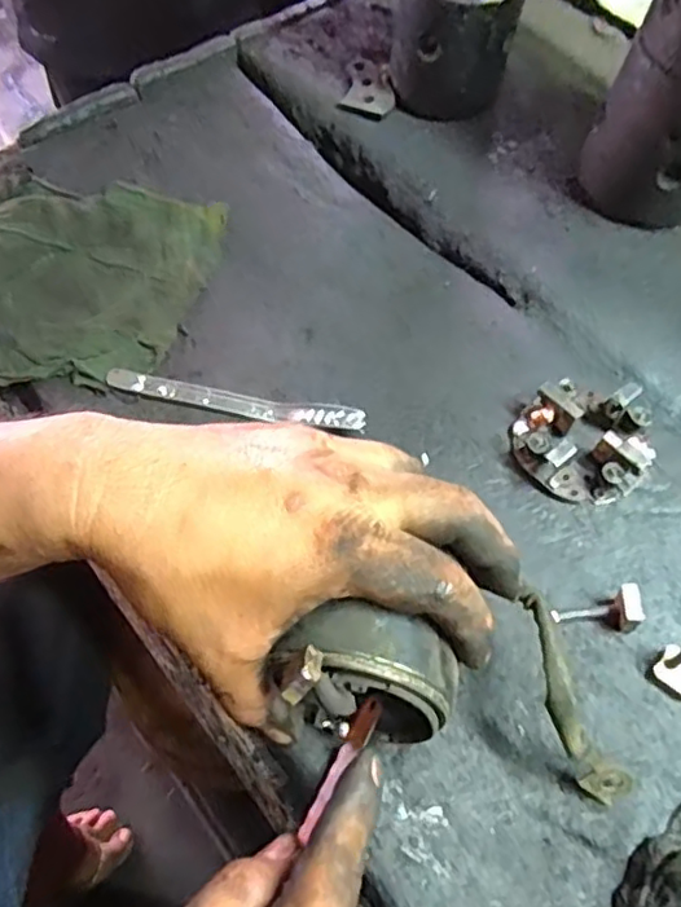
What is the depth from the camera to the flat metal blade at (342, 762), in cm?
32.0
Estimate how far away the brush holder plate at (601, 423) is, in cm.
39.5
